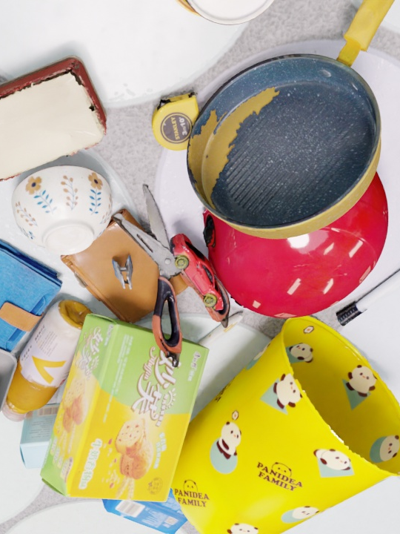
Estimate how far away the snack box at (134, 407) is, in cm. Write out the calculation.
Opposite edges: (145, 328), (98, 498)
Physical span ≈ 21.9 cm
Span in the image = √((145 - 98)² + (498 - 328)²) = 176 px
Focal length ≈ 680 px
Depth = focal length · physical span / span in the image = 680 · 21.9 / 176 = 84.6 cm
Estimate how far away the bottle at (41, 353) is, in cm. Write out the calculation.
Opposite edges: (65, 299), (22, 420)
Physical span ≈ 16.7 cm
Span in the image = √((65 - 22)² + (420 - 299)²) = 128 px
Depth = focal length · physical span / span in the image = 680 · 16.7 / 128 = 88.7 cm
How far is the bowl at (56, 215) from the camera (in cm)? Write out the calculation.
Opposite edges: (12, 206), (112, 206)
Physical span ≈ 11.2 cm
Span in the image = 112 - 12 = 100 px
Depth = focal length · physical span / span in the image = 680 · 11.2 / 100 = 76.2 cm
